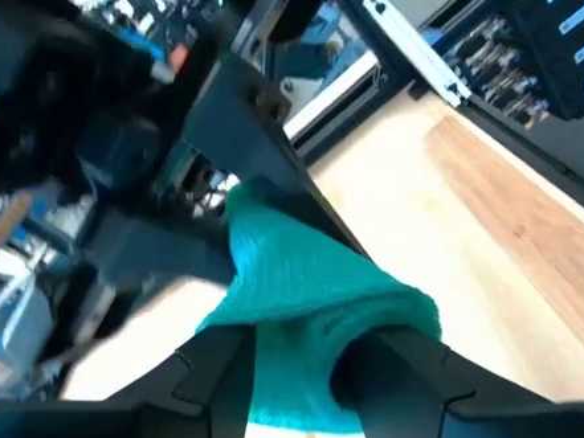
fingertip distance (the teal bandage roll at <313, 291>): 18 mm
